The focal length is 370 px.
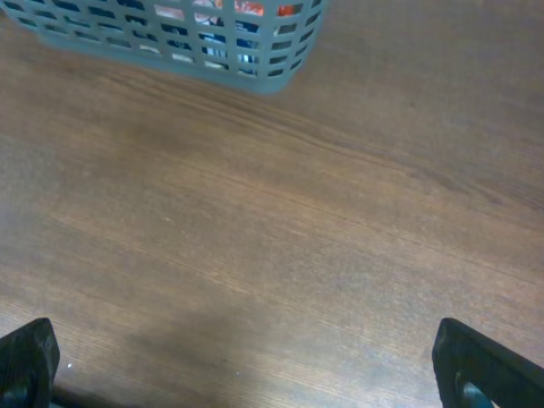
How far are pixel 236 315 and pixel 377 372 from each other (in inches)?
5.65

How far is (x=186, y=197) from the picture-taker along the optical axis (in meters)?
0.390

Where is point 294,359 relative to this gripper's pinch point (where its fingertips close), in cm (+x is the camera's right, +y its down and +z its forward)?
(2.7, 11.3, 25.5)

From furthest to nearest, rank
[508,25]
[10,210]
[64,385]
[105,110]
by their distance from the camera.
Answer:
[508,25]
[105,110]
[10,210]
[64,385]

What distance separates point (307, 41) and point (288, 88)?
0.083 meters

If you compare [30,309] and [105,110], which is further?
[105,110]

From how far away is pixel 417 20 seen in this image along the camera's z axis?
48.8 centimetres

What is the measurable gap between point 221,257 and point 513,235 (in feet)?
1.022

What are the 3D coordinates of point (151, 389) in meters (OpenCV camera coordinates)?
(-0.111, 0.171, 0.331)

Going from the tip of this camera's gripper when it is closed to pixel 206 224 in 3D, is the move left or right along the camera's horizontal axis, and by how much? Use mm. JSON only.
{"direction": "left", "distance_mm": 62}

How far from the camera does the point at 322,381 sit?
1.135ft

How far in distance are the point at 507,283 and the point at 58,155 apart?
0.496m

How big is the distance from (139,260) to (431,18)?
471 millimetres

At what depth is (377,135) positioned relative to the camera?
43.1 cm

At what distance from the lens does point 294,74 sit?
0.446 m

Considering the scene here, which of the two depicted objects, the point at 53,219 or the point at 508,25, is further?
the point at 508,25

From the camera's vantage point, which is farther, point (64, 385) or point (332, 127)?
point (332, 127)

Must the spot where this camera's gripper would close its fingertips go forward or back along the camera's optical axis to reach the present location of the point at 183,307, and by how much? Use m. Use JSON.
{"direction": "forward", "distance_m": 0.261}

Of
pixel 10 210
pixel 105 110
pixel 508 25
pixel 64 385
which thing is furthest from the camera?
pixel 508 25

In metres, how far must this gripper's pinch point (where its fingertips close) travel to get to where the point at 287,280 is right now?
0.281

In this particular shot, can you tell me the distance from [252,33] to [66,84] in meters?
0.247

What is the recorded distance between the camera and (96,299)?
35.0 centimetres

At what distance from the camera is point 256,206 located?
15.46 inches

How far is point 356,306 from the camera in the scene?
0.370 m

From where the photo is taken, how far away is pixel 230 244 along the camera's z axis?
0.378 metres

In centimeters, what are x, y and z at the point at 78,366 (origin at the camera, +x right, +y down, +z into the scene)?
(-18.1, 15.2, 33.1)

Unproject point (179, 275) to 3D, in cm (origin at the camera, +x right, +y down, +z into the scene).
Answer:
(-9.3, 7.2, 36.4)
